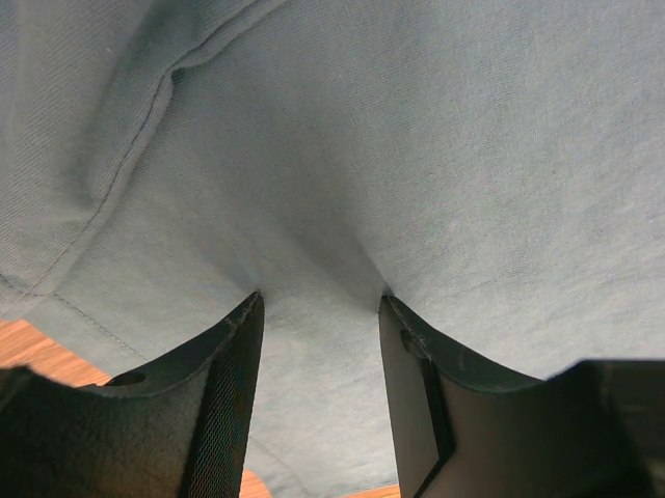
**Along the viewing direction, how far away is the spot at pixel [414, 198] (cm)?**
Along the camera's viewing axis, the spot at pixel [414, 198] is 12.1 cm out.

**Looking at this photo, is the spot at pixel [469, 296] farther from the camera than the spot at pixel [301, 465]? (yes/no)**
no

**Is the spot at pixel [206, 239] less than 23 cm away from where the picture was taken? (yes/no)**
yes

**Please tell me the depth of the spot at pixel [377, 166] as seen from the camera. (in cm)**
Along the camera's viewing axis, the spot at pixel [377, 166] is 11.4 cm out.

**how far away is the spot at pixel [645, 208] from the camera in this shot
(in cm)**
The distance from the camera to the spot at pixel [645, 208] is 12.2 cm.

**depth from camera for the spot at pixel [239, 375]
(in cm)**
Relative to the camera, the spot at pixel [239, 375] sits at a depth of 10.4 cm.

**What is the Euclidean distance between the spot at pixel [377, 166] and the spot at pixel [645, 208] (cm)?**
As the crow flies, the spot at pixel [377, 166] to the spot at pixel [645, 208] is 8.3 cm.

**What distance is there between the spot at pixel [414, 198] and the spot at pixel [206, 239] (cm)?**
The segment joining the spot at pixel [414, 198] and the spot at pixel [206, 239] has a length of 6.7 cm.

